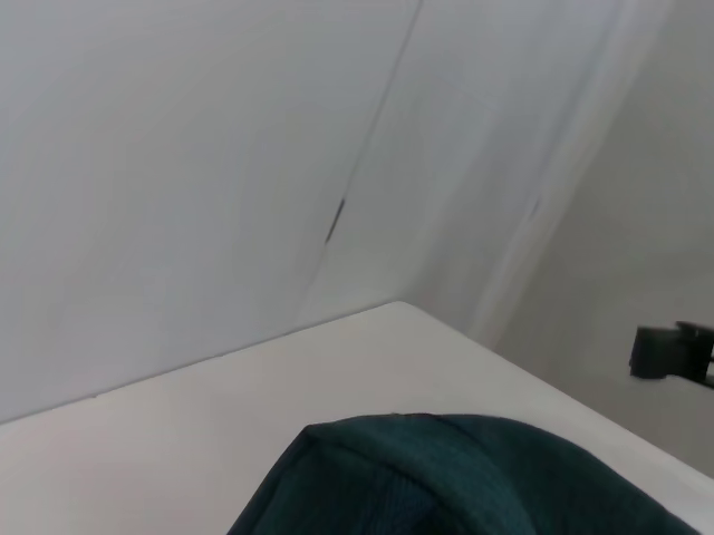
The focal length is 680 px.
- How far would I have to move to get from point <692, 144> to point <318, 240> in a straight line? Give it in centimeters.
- Somewhere around 114.4 centimeters.
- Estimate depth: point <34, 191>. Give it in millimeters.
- That's 325 millimeters.
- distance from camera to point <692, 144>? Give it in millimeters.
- It's 1431 millimeters away.
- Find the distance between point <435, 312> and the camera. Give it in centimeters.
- That's 103.9 centimeters.
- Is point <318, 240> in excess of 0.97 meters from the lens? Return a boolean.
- false
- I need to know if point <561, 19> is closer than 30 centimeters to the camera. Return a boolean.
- false
